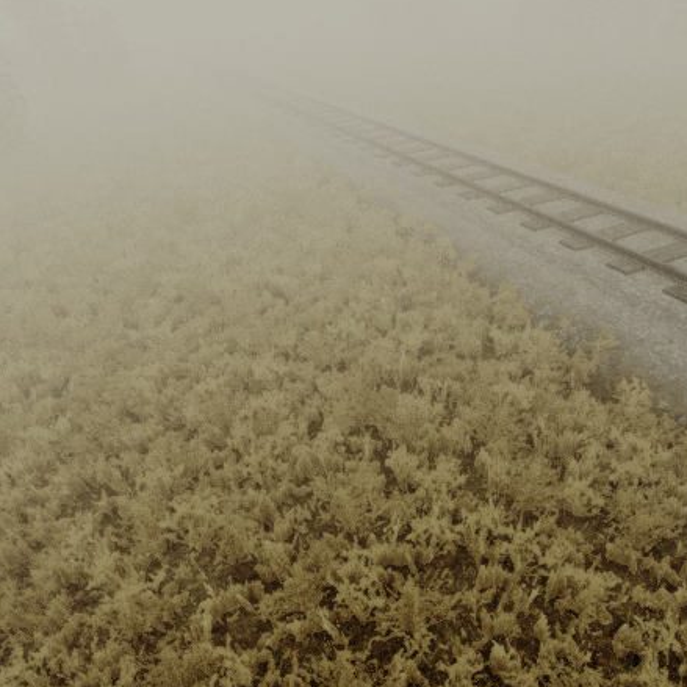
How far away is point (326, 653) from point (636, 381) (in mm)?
5010

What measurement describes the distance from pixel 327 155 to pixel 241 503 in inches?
574

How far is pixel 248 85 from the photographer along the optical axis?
33.0m

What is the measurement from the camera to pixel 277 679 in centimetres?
431

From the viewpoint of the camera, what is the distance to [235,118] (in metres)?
23.6

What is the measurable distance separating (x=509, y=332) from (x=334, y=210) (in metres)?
6.95

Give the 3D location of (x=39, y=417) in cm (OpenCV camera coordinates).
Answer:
(-423, 105, 727)

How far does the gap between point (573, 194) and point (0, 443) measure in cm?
1228

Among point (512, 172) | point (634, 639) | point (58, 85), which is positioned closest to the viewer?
point (634, 639)

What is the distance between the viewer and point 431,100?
83.1 feet

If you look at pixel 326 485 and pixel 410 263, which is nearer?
pixel 326 485

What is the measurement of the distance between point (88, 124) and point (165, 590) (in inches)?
1022

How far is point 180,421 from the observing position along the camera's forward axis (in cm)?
754

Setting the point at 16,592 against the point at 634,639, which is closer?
the point at 634,639

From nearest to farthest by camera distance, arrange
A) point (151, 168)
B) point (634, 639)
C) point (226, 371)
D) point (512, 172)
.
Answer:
point (634, 639), point (226, 371), point (512, 172), point (151, 168)

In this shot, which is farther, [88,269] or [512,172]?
[512,172]

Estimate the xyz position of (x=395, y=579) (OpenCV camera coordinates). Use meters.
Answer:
(0.53, 2.41, 4.97)

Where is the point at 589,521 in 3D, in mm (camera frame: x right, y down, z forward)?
(2799, 2032, 5441)

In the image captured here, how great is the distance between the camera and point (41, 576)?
17.4 feet
